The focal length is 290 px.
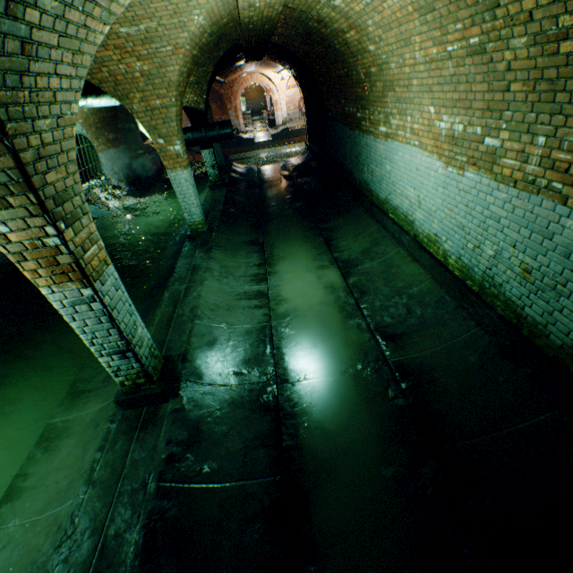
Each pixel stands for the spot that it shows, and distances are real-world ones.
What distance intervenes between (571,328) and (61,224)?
487 cm

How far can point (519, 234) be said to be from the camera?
10.7 ft

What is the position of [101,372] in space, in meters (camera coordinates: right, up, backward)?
(-3.06, -1.42, -4.74)

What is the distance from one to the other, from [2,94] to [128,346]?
2.36m

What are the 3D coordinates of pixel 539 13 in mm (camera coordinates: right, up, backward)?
(2045, 2204, -2316)

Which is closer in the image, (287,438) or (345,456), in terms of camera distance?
(345,456)

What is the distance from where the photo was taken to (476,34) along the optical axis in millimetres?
2984

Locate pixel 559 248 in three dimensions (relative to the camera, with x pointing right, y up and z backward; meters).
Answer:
(2.71, 0.38, -2.84)

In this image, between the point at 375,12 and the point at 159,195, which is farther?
the point at 159,195

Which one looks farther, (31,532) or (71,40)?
(31,532)

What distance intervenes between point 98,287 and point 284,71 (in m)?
24.0

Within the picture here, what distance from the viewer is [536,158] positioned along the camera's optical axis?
9.43ft

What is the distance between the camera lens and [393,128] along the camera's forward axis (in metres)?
5.77

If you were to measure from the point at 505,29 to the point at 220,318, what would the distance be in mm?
5117

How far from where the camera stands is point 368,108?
6.75m

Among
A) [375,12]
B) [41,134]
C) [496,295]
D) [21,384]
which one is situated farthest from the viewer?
[21,384]

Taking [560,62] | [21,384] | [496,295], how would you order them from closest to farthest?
[560,62]
[496,295]
[21,384]

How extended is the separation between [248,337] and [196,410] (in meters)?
1.53

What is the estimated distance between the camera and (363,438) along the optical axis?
3.45 m

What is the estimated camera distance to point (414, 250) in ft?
18.6

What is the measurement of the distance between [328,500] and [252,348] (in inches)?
92.0

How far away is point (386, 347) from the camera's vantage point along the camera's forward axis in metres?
4.36

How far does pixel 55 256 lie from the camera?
2514 millimetres
